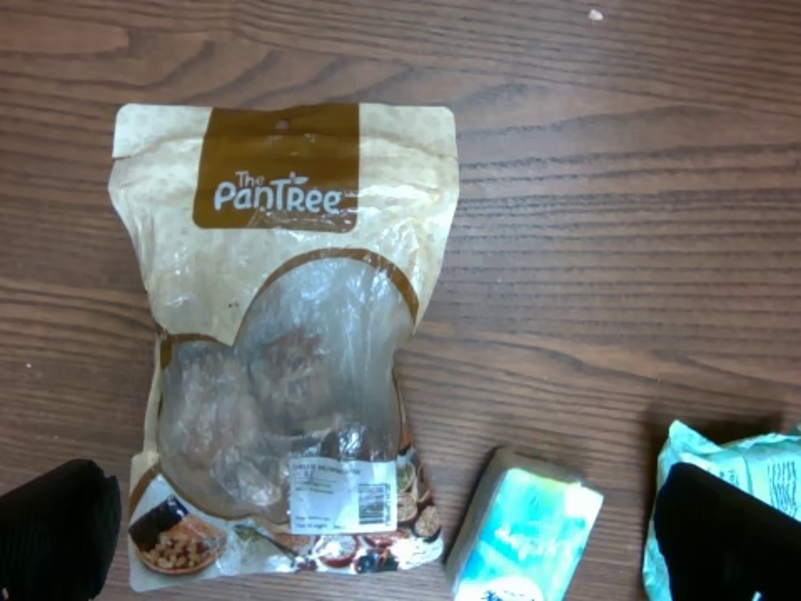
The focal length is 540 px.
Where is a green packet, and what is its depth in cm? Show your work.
Location: (533, 508)
Edges: (466, 516), (578, 562)
Apparent size = sqrt((578 - 466)^2 + (562 - 516)^2) = 121 px
Real size: about 5.6 cm
Depth = focal length * real size / apparent size = 540 * 5.6 / 121 = 25.0 cm
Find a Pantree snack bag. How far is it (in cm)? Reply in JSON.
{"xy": [286, 206], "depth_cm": 22.7}
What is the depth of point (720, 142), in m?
0.259
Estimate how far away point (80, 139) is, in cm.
25.4
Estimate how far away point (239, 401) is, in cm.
23.5
